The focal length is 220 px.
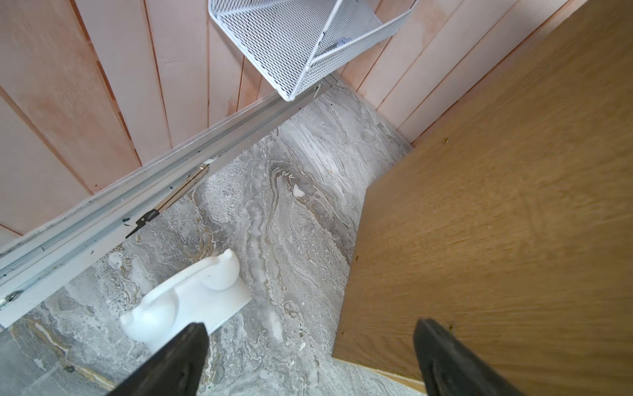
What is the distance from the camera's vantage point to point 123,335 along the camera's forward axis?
20.9 centimetres

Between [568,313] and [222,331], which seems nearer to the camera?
[568,313]

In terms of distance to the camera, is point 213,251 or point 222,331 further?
point 213,251

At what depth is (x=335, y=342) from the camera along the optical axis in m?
0.280

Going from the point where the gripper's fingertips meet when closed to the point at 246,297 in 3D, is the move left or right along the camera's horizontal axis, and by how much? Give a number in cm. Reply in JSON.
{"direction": "left", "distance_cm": 5.9}

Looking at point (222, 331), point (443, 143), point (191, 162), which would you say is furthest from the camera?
point (191, 162)

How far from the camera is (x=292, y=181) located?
351 millimetres

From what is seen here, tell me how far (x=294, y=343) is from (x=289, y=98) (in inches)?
10.20

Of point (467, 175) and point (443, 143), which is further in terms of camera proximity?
point (443, 143)

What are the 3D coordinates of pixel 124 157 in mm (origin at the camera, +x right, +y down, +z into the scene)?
(-239, -55, 283)

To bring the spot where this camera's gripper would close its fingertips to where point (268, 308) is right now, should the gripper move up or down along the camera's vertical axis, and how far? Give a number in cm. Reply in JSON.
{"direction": "down", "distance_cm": 6.8}

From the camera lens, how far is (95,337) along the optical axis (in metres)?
0.201

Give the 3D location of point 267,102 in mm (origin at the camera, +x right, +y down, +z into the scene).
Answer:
(-84, -180, 426)

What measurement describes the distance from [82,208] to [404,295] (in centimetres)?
38.0

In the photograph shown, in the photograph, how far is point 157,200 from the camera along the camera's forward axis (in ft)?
0.916

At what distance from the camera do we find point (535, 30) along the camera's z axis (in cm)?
35.0

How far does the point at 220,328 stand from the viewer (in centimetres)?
24.1

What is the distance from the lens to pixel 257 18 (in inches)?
10.31

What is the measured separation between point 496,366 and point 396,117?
0.511 meters

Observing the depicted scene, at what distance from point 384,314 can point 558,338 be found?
0.439ft

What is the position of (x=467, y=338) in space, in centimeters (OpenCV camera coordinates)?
(10.3, 8.3, 14.5)

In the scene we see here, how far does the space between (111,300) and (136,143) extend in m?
0.177

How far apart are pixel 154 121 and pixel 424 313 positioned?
36.3 centimetres

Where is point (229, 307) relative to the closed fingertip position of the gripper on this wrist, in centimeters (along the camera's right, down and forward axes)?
(-6.5, 2.8, 8.3)

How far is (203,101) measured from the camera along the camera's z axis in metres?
0.332

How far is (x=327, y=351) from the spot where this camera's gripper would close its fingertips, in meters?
0.216

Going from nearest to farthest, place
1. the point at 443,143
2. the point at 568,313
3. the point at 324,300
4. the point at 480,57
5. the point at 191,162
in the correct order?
the point at 568,313 → the point at 443,143 → the point at 324,300 → the point at 191,162 → the point at 480,57
